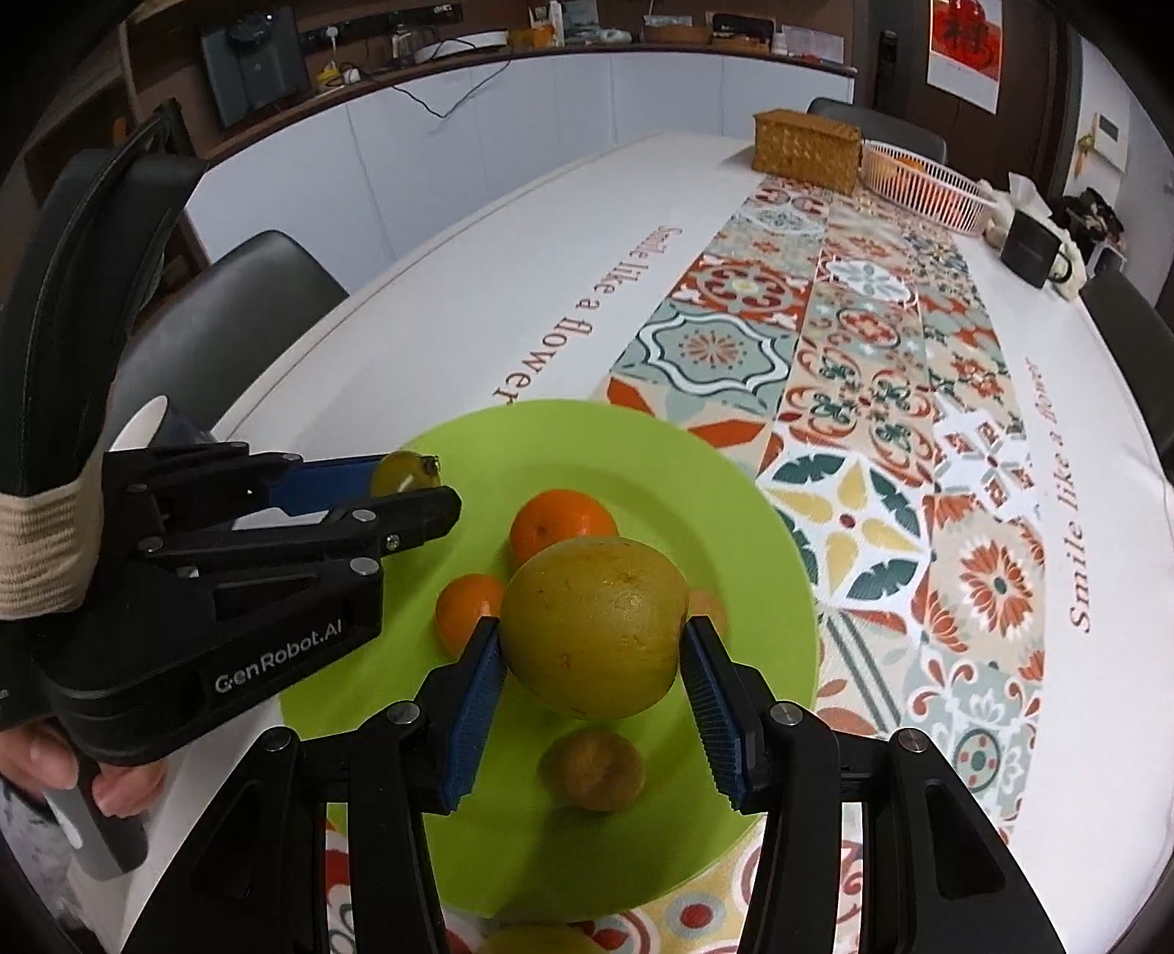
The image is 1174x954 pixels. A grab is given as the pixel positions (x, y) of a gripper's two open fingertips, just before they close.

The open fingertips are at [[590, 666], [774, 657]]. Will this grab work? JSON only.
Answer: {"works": false, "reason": "misses"}

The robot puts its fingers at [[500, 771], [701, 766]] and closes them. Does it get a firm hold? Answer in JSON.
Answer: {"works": true}

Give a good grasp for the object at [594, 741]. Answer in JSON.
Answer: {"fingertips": [[542, 818], [654, 726]]}

